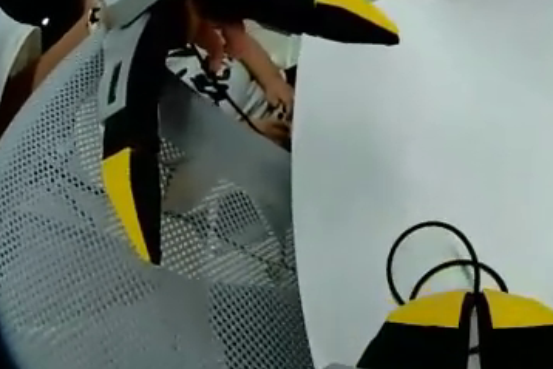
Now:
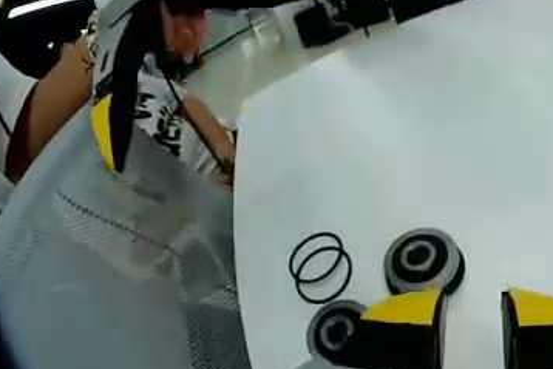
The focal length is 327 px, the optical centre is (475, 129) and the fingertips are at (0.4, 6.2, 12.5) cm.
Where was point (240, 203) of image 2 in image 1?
[298, 162]
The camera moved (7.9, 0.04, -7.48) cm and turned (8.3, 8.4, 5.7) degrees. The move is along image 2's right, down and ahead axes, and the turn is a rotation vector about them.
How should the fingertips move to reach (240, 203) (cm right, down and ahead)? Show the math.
Same point in image 1: (298, 162)
Lens distortion: too large to triangulate
Depth by eye ≈ 24.7 cm
Right of the camera ≈ -22.3 cm
Down from the camera ≈ 7.0 cm
From the fingertips = (right, down, depth) − fingertips = (-22.3, 7.0, 24.7) − (0.4, 6.2, 12.5) = (-22.7, 0.8, 12.2) cm
Is that point where the fingertips would close? no
